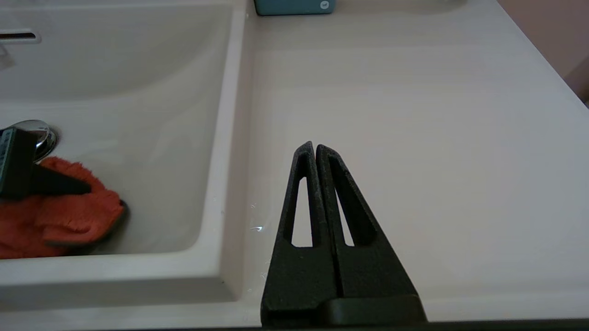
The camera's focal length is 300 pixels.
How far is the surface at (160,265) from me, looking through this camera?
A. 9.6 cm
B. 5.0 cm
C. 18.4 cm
C
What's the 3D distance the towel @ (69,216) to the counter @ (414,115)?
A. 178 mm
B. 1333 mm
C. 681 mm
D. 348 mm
D
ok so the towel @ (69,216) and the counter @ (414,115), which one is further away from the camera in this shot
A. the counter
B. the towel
A
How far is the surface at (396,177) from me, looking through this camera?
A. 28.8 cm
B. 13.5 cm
A
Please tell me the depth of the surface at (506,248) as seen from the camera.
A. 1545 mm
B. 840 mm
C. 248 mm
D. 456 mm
C
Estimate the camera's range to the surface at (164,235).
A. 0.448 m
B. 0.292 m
B
